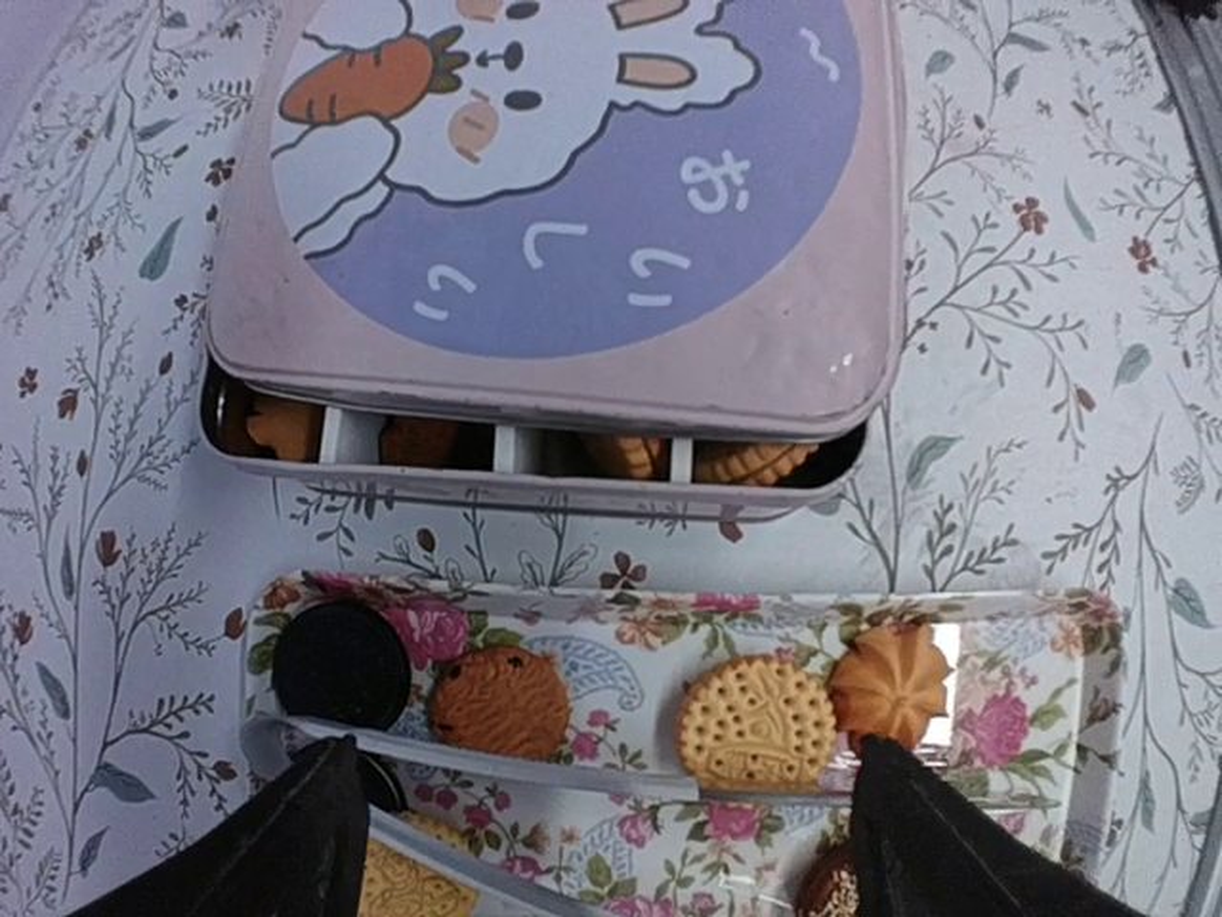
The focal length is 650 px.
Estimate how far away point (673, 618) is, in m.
0.19
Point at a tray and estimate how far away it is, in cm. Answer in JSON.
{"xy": [1037, 660], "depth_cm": 18.1}
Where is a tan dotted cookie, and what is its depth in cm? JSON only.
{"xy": [757, 725], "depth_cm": 17.4}
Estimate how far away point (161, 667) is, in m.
0.20
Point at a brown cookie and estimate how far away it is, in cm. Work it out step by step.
Location: (722, 463)
Edge pixels: (694, 465), (800, 465)
Span in pixels = 800 - 694 = 106 px
Actual span ≈ 2.7 cm
Depth = focal length × actual span / span in pixels = 650 × 2.7 / 106 = 16.6 cm
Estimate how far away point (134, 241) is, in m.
0.24
